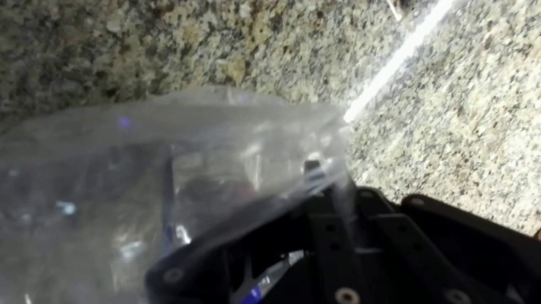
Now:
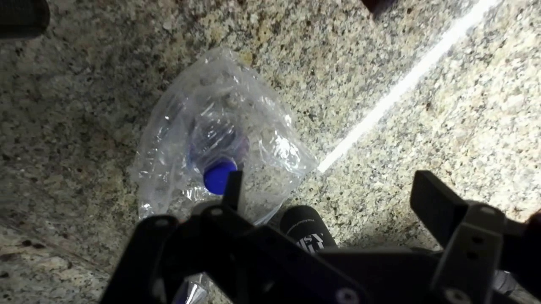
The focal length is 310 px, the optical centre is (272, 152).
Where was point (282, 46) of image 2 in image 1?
[285, 48]
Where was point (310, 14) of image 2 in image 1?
[322, 1]
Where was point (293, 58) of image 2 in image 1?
[300, 63]
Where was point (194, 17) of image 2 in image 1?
[155, 11]
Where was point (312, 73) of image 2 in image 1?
[326, 82]
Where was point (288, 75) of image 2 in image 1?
[295, 87]
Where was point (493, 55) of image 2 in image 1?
[532, 45]
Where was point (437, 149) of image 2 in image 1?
[466, 158]
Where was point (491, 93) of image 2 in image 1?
[526, 90]
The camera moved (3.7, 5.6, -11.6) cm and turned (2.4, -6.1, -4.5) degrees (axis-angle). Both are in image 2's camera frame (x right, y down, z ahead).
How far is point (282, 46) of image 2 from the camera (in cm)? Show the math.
Same point in image 1: (285, 48)
Lens distortion: small
Corrected for the turn = (285, 48) rotated by (-2.4, 6.1, 4.5) degrees = (326, 64)
Shift in x = 326 − 282 = 44 px
Pixels from centre = 326 − 272 = 54 px
Depth = (focal length × move right − pixels from centre × move ahead) ÷ shift = (310 × 3.7 − 54 × (-11.6)) ÷ 44 = (1147 − (-626.4)) ÷ 44 = 1773.4 ÷ 44 = 40.3 cm
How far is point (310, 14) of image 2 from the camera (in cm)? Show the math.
Same point in image 1: (322, 1)
Lens distortion: small
Corrected for the turn = (322, 1) rotated by (-2.4, 6.1, 4.5) degrees = (367, 19)
Shift in x = 367 − 310 = 57 px
Pixels from centre = 367 − 272 = 95 px
Depth = (focal length × move right − pixels from centre × move ahead) ÷ shift = (310 × 3.7 − 95 × (-11.6)) ÷ 57 = (1147 − (-1102)) ÷ 57 = 2249 ÷ 57 = 39.5 cm
